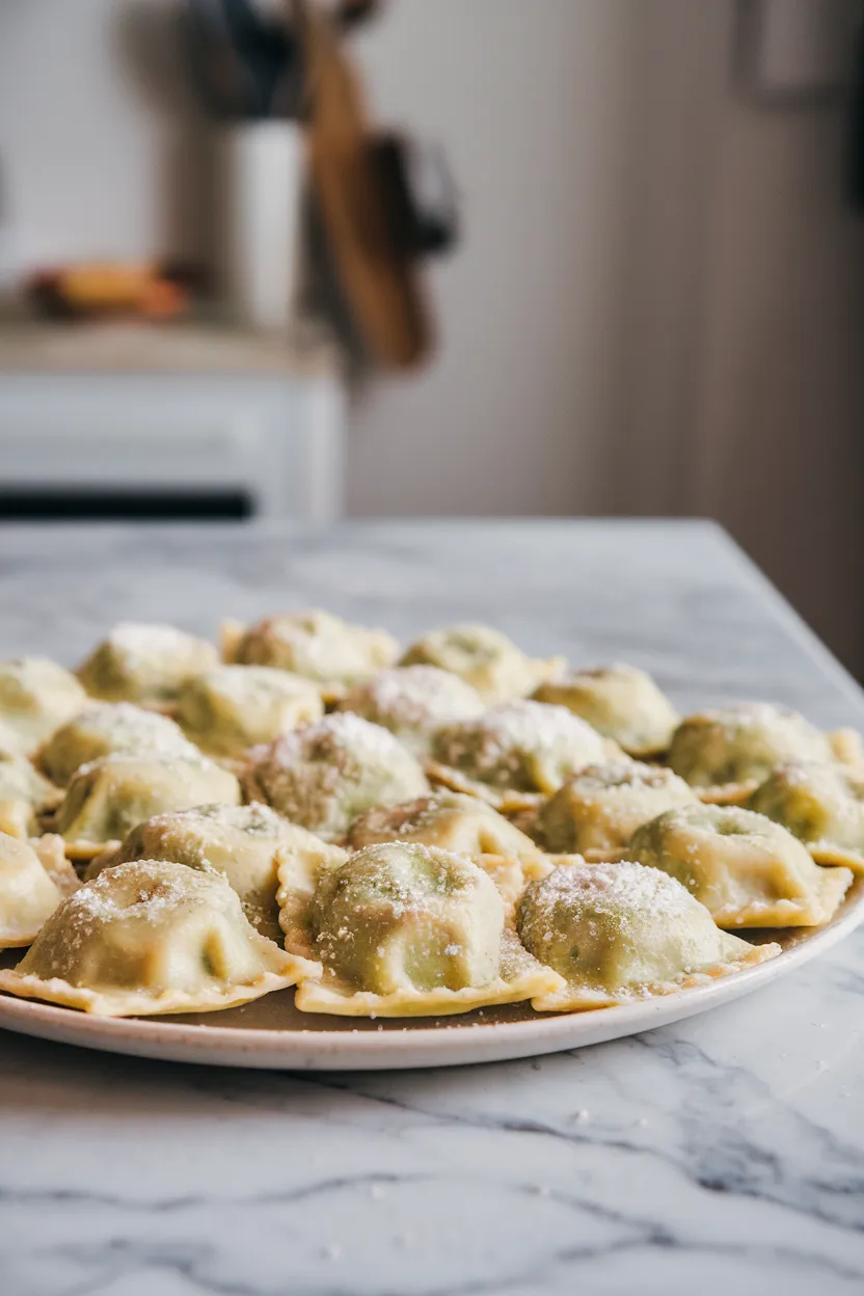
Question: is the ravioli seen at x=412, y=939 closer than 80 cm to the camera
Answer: Yes.

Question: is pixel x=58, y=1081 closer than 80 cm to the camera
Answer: Yes.

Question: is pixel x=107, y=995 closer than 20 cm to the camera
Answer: No.

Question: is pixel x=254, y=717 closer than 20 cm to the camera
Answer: No.

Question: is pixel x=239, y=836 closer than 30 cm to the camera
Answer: No.

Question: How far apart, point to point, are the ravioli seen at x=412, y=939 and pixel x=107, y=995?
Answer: 2.6 in.

